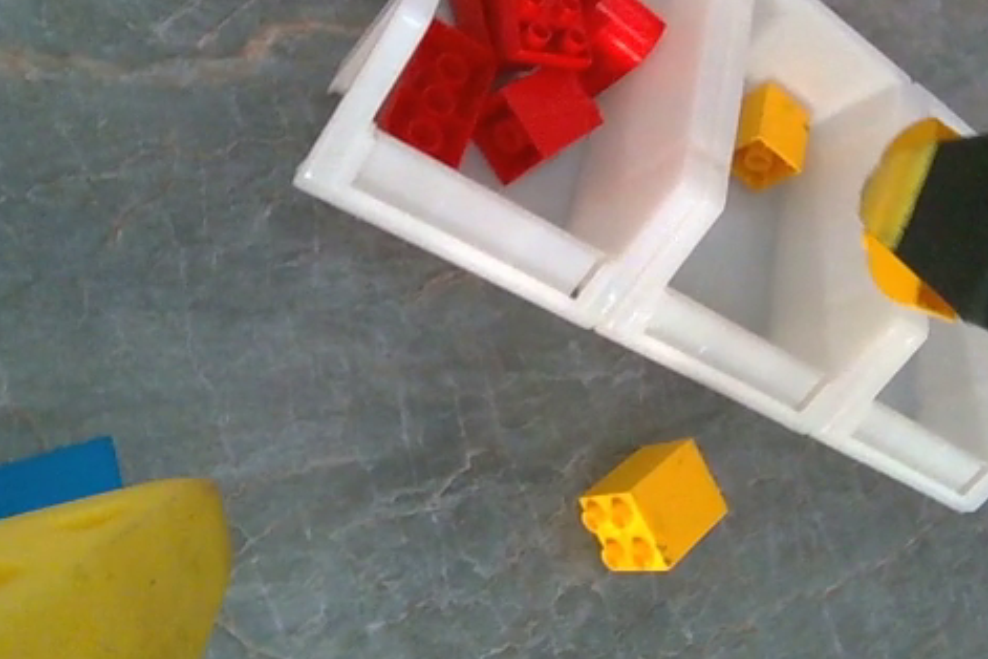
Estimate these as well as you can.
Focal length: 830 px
> If the frame stays fixed, which way must the picture move to put the yellow lego at pixel <655, 504> in the centre, left or right?
Left.
> A scan reads the image's pixels row by row starting from the bottom. Which does it reach first, the red lego at pixel <544, 110> or the yellow lego at pixel <655, 504>?
The yellow lego.
> If this photo were printed as a transparency, would the yellow lego at pixel <655, 504> appear on the left or right when viewed face-up?
Right.
